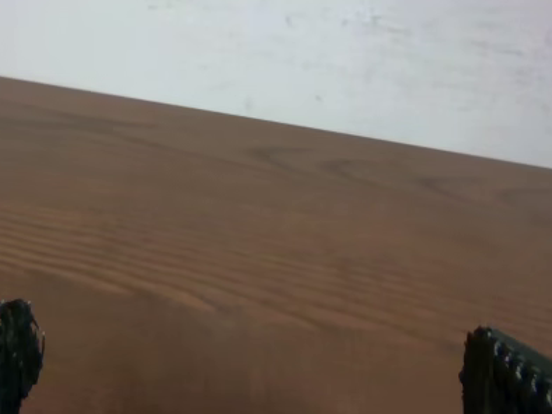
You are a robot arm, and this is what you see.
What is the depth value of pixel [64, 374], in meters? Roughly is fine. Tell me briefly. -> Pixel [64, 374] is at a depth of 0.26 m.
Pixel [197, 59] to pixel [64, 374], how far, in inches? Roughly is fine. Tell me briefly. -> Between pixel [197, 59] and pixel [64, 374], the distance is 17 in.
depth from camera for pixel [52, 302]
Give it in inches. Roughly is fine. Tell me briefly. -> From where the picture was taken, pixel [52, 302] is about 12 in away.
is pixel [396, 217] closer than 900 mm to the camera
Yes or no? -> yes
